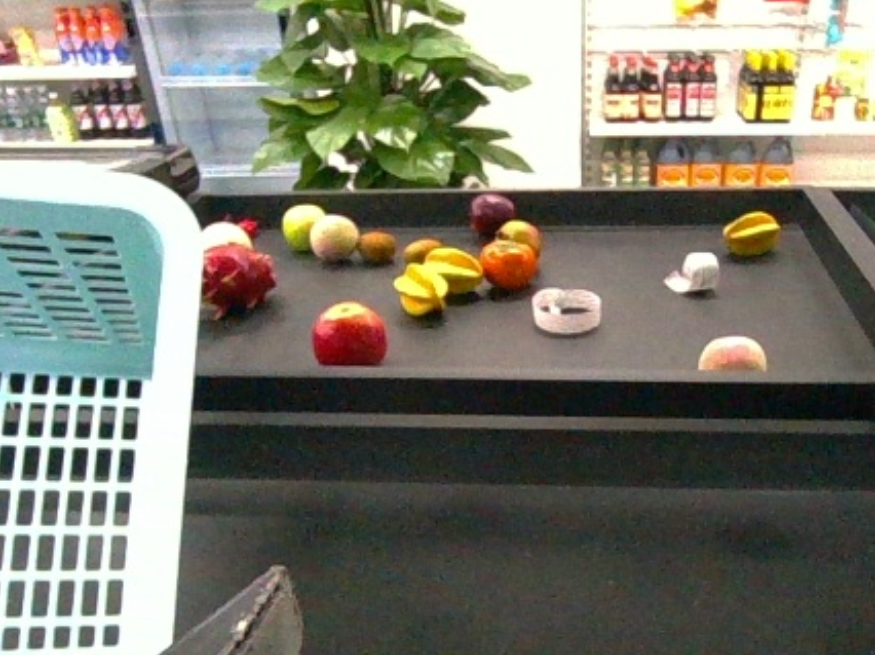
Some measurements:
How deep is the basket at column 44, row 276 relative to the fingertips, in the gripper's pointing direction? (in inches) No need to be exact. About 13 inches.
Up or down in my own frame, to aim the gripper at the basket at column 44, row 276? It's down.
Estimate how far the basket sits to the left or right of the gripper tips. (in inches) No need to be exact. Looks like 11 inches left.
